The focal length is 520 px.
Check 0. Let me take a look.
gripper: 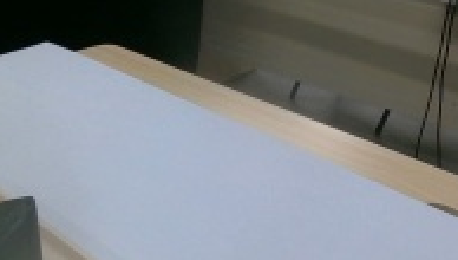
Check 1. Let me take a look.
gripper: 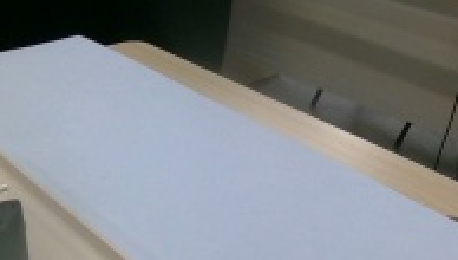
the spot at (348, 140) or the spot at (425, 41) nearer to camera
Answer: The spot at (348, 140)
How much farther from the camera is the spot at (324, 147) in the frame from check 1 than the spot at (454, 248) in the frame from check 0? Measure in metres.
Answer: 0.191 m
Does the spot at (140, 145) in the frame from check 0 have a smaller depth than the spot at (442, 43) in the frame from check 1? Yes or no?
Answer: Yes
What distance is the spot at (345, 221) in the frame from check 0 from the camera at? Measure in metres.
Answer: 0.392 m
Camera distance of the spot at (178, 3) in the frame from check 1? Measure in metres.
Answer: 1.315 m
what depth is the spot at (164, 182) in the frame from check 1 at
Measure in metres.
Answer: 0.425 m
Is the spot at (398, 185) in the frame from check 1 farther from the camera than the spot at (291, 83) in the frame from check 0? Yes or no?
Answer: No
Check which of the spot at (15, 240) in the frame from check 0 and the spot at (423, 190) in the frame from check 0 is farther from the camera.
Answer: The spot at (423, 190) in the frame from check 0
